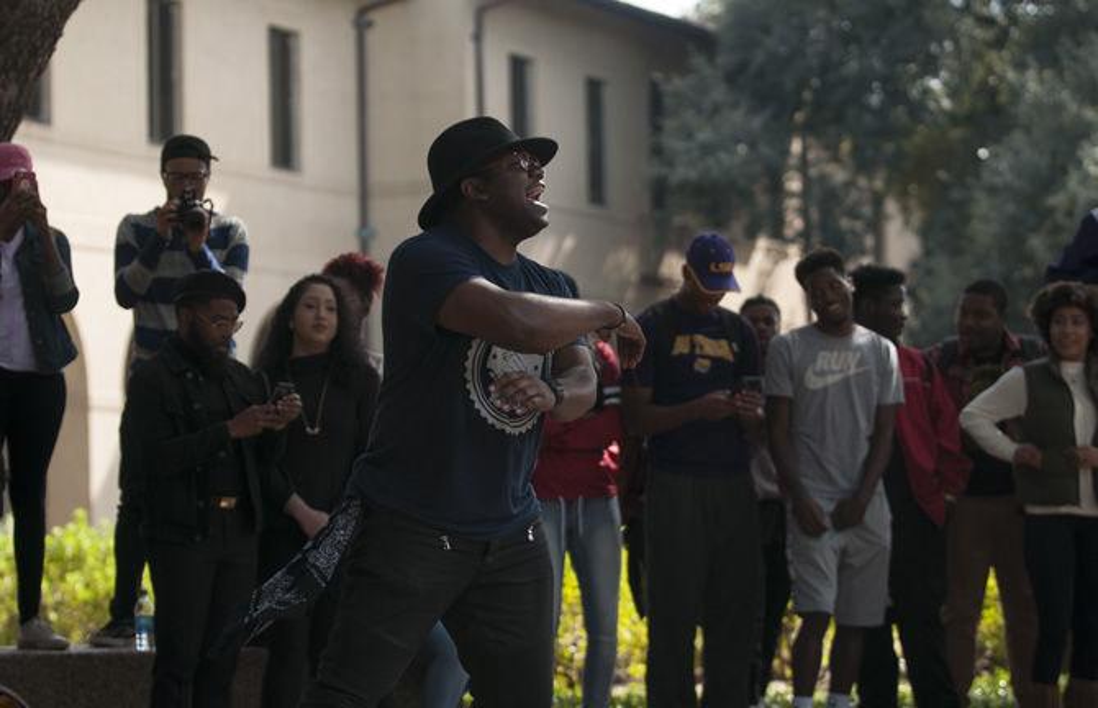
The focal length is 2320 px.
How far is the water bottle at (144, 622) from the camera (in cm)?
1003.9
